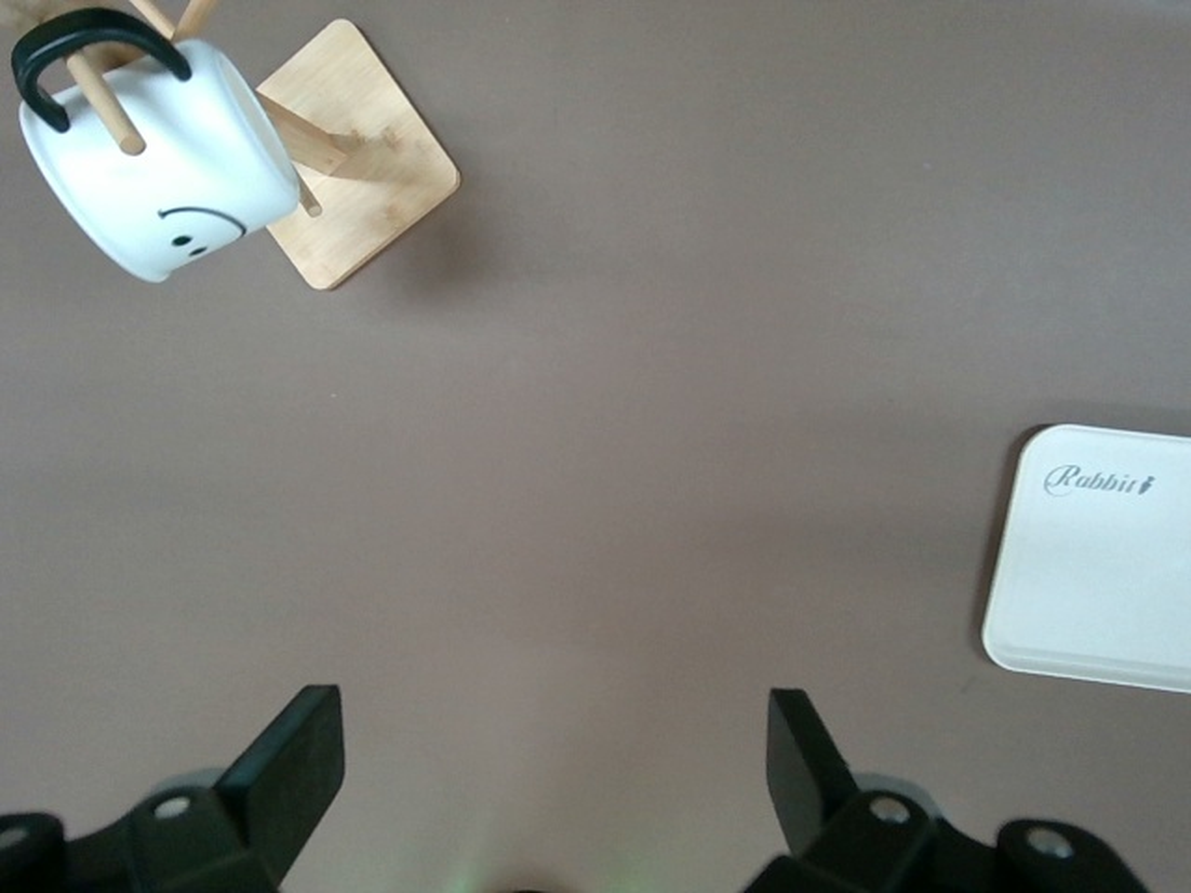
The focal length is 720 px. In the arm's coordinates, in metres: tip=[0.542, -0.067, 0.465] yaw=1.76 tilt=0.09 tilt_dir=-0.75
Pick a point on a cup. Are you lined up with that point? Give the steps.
Cup: pixel (213, 177)
Where the gripper would land: (629, 448)
Gap right in the picture ≈ -0.179 m
Gap up in the picture ≈ 0.169 m
Picture right, in the arm's axes = (cos(yaw), sin(yaw)) = (cos(1.76), sin(1.76)) = (-0.188, 0.982)
Picture up, in the arm's axes = (-sin(yaw), cos(yaw)) = (-0.982, -0.188)
Move = gap right × picture right + gap up × picture up = -0.179 × (-0.188, 0.982) + 0.169 × (-0.982, -0.188) = (-0.132, -0.208) m
Goal = tip + move = (0.542, -0.067) + (-0.132, -0.208) = (0.410, -0.275) m
Distance to move = √((-0.132)² + (-0.208)²) = 0.246 m
Lined up (within 0.02 m)? 0.246 ≥ 0.02, so no
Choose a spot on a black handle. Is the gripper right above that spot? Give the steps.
Black handle: pixel (64, 36)
Where the gripper would land: (629, 448)
Gap right in the picture ≈ -0.214 m
Gap up in the picture ≈ 0.216 m
Picture right, in the arm's axes = (cos(yaw), sin(yaw)) = (cos(1.76), sin(1.76)) = (-0.188, 0.982)
Picture up, in the arm's axes = (-sin(yaw), cos(yaw)) = (-0.982, -0.188)
Move = gap right × picture right + gap up × picture up = -0.214 × (-0.188, 0.982) + 0.216 × (-0.982, -0.188) = (-0.172, -0.251) m
Goal = tip + move = (0.542, -0.067) + (-0.172, -0.251) = (0.370, -0.318) m
Distance to move = √((-0.172)² + (-0.251)²) = 0.304 m
Lined up (within 0.02 m)? 0.304 ≥ 0.02, so no
